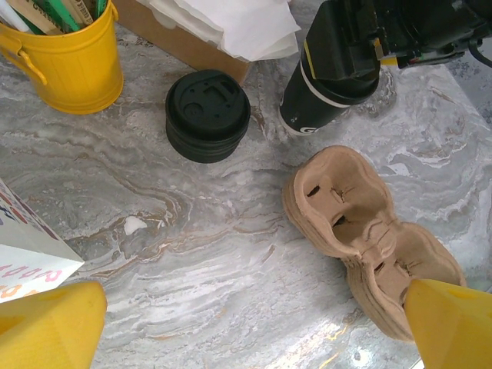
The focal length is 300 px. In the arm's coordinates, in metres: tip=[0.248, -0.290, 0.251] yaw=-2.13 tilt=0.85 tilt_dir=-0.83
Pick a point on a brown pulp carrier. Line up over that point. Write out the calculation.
Brown pulp carrier: at (362, 231)
Going straight down, the gripper lands at: (185, 299)
Error right in the picture ≈ 0.166 m
Error up in the picture ≈ 0.066 m
Picture right, in the arm's axes = (cos(yaw), sin(yaw)) = (cos(-2.13), sin(-2.13)) = (-0.531, -0.848)
Picture up, in the arm's axes = (-sin(yaw), cos(yaw)) = (0.848, -0.531)
Move = error right · picture right + error up · picture up = 0.166 · (-0.531, -0.848) + 0.066 · (0.848, -0.531) = (-0.032, -0.176) m
Goal = tip + move = (0.248, -0.290) + (-0.032, -0.176) = (0.216, -0.466) m
Distance to move = √((-0.032)² + (-0.176)²) = 0.179 m
Lined up to begin with (within 0.02 m)? 0.179 ≥ 0.02, so no
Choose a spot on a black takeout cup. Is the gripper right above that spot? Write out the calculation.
Black takeout cup: at (323, 104)
Going straight down, the gripper lands at: (185, 299)
Error right in the picture ≈ 0.112 m
Error up in the picture ≈ 0.183 m
Picture right, in the arm's axes = (cos(yaw), sin(yaw)) = (cos(-2.13), sin(-2.13)) = (-0.531, -0.848)
Picture up, in the arm's axes = (-sin(yaw), cos(yaw)) = (0.848, -0.531)
Move = error right · picture right + error up · picture up = 0.112 · (-0.531, -0.848) + 0.183 · (0.848, -0.531) = (0.096, -0.192) m
Goal = tip + move = (0.248, -0.290) + (0.096, -0.192) = (0.344, -0.482) m
Distance to move = √(0.096² + (-0.192)²) = 0.215 m
Lined up (within 0.02 m)? 0.215 ≥ 0.02, so no
